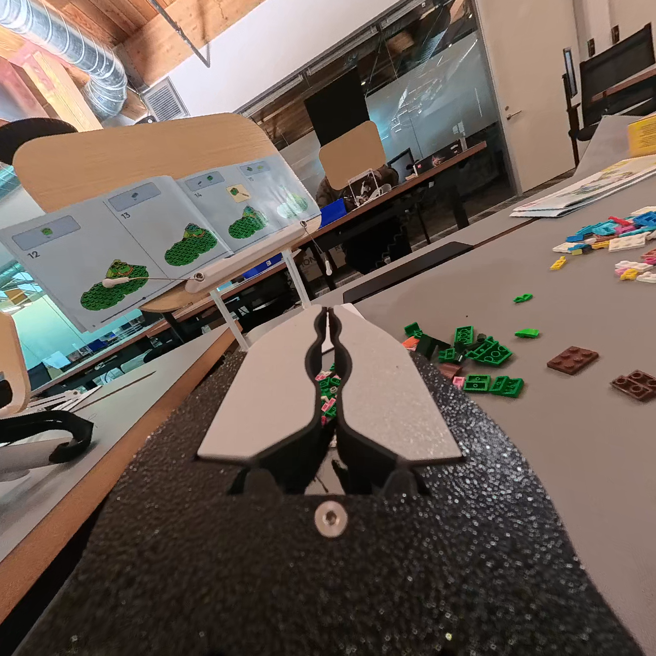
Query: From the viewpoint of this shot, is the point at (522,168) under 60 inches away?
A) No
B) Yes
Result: A
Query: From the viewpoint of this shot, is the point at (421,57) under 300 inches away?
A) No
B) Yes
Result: B
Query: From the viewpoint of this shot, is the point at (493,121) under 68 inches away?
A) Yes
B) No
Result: B
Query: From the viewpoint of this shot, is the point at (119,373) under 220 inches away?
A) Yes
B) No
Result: A
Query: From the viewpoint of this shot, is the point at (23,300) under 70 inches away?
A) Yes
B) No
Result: B
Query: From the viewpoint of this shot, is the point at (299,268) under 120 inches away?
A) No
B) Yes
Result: B
